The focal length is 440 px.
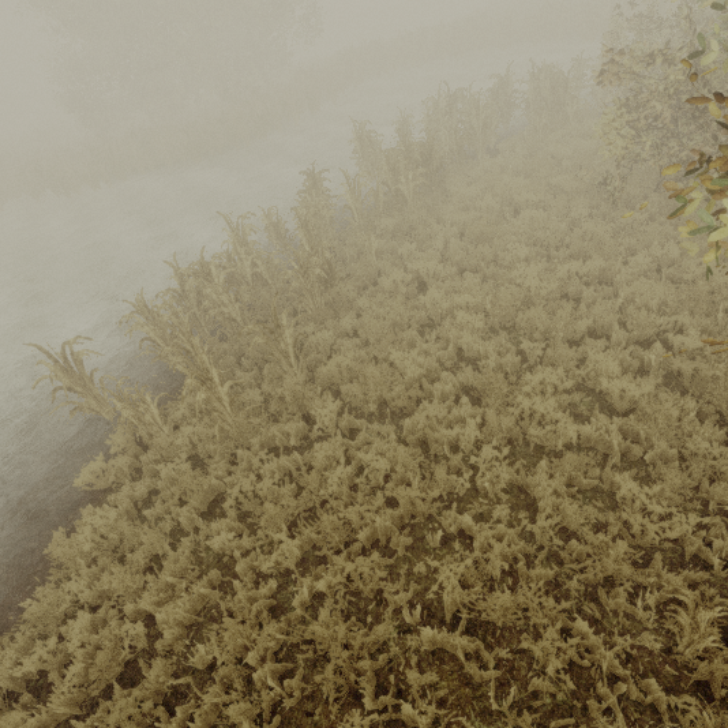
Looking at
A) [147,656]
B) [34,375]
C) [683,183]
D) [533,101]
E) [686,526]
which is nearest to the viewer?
[686,526]

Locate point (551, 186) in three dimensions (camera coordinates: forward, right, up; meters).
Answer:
(10.93, 4.66, 4.46)

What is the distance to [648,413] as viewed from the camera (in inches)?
227

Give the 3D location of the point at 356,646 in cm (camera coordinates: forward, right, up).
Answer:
(431, -8, -271)

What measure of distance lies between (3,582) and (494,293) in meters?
8.73

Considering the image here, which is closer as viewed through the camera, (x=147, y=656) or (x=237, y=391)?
(x=147, y=656)

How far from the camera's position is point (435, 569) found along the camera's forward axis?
513 centimetres

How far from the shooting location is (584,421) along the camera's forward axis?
616 centimetres

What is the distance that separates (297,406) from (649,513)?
16.0ft

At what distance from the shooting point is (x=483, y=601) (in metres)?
4.40

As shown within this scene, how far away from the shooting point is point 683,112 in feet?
27.7

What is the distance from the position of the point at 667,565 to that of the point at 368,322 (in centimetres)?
517

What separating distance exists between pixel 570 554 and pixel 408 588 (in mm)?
1821

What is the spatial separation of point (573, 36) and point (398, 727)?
32548mm

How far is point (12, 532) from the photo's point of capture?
6.74 metres

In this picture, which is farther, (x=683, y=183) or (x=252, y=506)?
(x=683, y=183)

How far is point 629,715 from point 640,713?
91mm

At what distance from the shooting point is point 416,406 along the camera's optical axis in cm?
694

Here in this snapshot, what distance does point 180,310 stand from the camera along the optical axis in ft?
27.0

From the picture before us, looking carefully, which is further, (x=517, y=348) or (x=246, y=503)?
(x=517, y=348)

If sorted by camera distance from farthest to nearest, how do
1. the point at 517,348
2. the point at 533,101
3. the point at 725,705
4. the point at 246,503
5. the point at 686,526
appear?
the point at 533,101, the point at 517,348, the point at 246,503, the point at 686,526, the point at 725,705
